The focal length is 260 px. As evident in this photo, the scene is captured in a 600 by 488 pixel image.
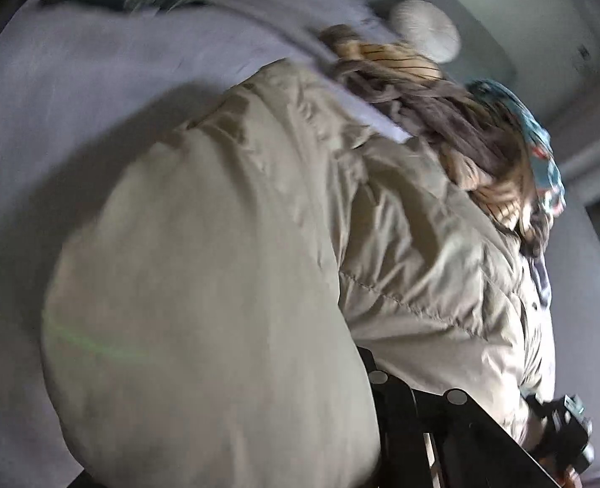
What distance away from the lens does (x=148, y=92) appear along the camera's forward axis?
0.17 metres

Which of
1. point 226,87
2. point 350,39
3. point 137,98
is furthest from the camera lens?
point 350,39

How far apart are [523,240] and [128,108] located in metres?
0.76

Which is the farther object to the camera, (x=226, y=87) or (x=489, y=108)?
(x=489, y=108)

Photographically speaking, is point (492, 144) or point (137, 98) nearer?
point (137, 98)

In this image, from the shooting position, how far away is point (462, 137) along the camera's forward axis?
14.47 inches

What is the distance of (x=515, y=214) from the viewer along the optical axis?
0.41 metres

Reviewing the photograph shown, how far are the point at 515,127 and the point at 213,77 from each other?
1.966 ft

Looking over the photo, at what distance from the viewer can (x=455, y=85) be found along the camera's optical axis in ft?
1.29

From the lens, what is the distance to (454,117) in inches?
14.33

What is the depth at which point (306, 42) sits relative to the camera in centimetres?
35.4

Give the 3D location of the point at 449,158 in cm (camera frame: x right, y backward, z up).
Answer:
(27.0, -40.0, 16.1)

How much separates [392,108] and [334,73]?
0.11 meters

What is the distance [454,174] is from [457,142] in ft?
0.20

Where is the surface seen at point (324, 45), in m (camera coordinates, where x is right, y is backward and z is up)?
(0.038, -0.373, 0.366)

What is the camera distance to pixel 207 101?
0.20 meters

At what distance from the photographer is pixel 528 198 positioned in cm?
38.4

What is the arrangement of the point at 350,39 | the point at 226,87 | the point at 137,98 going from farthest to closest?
the point at 350,39
the point at 226,87
the point at 137,98

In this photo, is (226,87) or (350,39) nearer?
(226,87)

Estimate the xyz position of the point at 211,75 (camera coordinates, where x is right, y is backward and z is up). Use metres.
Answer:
(-0.091, -0.213, 0.172)

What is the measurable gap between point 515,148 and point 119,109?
65.0 cm

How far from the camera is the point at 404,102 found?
36.1 cm

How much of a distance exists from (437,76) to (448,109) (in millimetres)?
78
